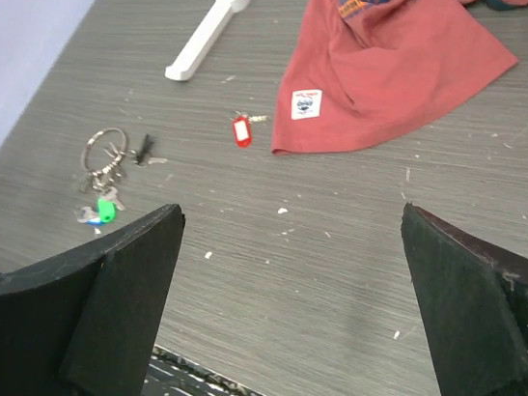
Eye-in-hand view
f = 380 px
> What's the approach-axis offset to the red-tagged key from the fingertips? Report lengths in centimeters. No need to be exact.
about 30 centimeters
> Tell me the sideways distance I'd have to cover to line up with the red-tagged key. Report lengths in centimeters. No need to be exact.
left: 7 centimeters
